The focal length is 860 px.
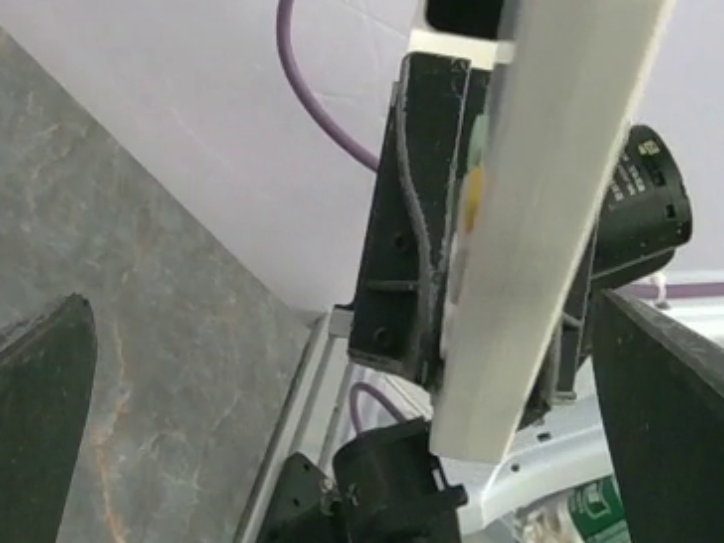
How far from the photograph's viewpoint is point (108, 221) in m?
0.69

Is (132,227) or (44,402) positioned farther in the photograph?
(132,227)

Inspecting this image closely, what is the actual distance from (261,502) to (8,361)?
1.788ft

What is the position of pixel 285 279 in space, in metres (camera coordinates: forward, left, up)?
(0.854, 0.076, -0.007)

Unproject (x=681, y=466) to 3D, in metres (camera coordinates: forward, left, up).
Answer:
(0.112, -0.041, -0.025)

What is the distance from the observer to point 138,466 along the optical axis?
0.57m

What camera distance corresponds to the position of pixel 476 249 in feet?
0.52

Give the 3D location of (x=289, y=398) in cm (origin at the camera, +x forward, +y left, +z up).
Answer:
(74.0, 6.2, -10.7)

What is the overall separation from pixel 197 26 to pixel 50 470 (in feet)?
2.23

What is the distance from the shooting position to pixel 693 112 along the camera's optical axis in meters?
0.74

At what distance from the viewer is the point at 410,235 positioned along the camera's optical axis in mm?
267

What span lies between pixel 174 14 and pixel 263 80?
0.10 m

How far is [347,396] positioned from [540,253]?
26.12 inches

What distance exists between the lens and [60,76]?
2.564 ft

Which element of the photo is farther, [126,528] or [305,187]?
[305,187]

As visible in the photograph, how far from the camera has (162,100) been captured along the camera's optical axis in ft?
2.59

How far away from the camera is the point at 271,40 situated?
0.75 meters

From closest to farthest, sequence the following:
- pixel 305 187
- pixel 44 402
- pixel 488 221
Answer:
1. pixel 44 402
2. pixel 488 221
3. pixel 305 187

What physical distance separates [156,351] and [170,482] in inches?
4.24

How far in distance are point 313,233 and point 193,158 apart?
13.5 cm

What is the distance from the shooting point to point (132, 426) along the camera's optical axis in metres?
0.58

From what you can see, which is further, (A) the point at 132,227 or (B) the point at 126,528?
(A) the point at 132,227

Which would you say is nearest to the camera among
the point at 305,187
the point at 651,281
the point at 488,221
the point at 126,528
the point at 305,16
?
the point at 488,221
